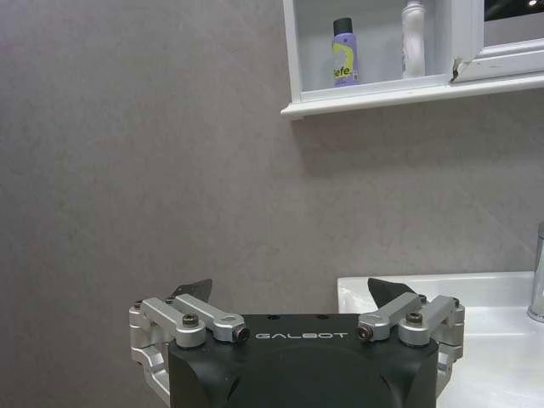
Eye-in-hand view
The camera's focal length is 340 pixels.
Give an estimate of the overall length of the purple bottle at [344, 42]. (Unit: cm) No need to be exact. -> Approx. 12 centimetres
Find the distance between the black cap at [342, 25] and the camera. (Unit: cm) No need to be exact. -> Approx. 60 centimetres
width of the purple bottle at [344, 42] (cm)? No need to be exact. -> Approx. 4 centimetres
